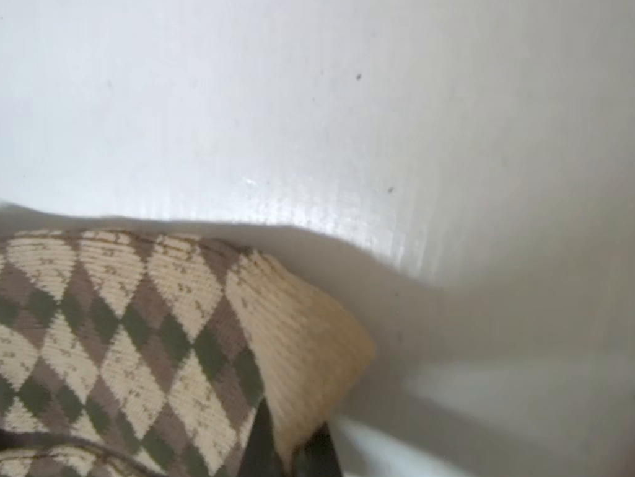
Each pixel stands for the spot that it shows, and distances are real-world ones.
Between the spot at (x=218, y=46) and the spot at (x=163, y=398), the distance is 9.2cm.
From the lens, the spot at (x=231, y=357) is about 10.6cm away.
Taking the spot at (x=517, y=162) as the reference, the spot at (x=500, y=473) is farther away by 2.2cm.
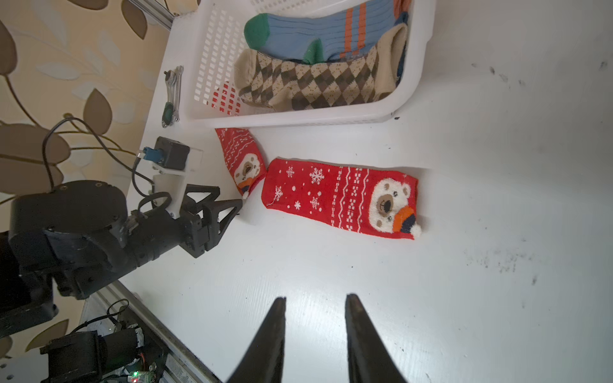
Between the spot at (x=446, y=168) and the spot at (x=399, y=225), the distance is 8.1cm.
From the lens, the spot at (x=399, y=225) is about 24.6cm away.
